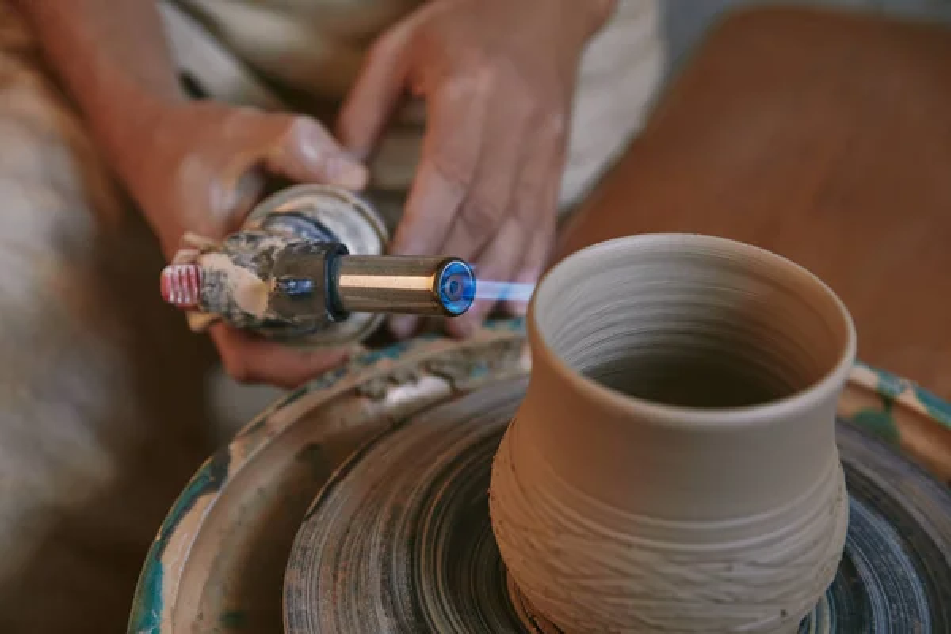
Prompt: Longest visible extent of the pot rim? In cm, please. Format: JSON
Response: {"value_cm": 9.4}

Prompt: The torch nozzle is how far from the camera? In cm, please. Format: JSON
Response: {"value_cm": 46.0}

Prompt: Width across the blowtorch, please. In cm, please. Format: JSON
Response: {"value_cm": 6.0}

Prompt: Give your best guess for how wide the torch nozzle is. In cm, please. Format: JSON
Response: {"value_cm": 2.0}

Prompt: Next: the blowtorch or the pot rim, which is closer to the camera? Format: JSON
Response: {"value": "pot rim"}

Prompt: Please compute the straight-line distance between the torch nozzle @ (403, 284) and the blowtorch @ (309, 271). In cm, please. Format: JSON
Response: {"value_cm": 4.4}

